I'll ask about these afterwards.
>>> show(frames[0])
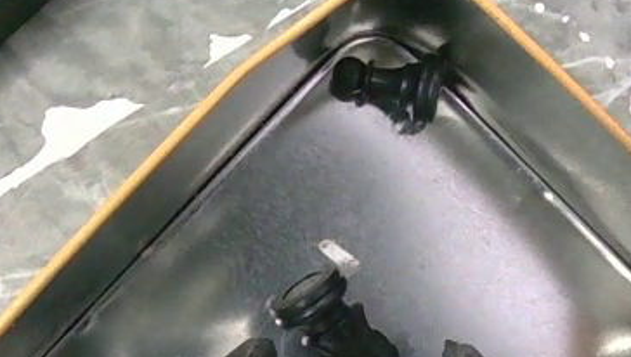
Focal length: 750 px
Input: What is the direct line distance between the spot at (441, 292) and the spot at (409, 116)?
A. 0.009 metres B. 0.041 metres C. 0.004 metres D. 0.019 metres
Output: B
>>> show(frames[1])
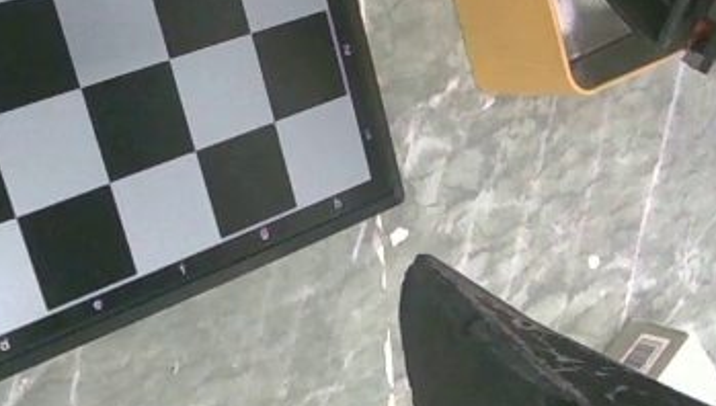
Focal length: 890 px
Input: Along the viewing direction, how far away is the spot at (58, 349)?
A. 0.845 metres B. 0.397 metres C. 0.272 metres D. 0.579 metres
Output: C
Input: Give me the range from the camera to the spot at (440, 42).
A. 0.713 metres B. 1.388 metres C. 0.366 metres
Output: C
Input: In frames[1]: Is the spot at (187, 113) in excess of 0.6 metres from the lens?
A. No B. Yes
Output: A
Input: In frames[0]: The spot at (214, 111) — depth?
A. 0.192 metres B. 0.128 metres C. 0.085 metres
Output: B
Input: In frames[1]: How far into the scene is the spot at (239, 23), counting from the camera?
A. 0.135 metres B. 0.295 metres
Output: B
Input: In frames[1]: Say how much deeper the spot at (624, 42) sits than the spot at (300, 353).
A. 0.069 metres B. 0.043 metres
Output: A
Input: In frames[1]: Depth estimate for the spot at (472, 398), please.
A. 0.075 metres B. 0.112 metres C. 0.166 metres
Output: B
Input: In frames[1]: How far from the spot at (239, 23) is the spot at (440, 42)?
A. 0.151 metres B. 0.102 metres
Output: B
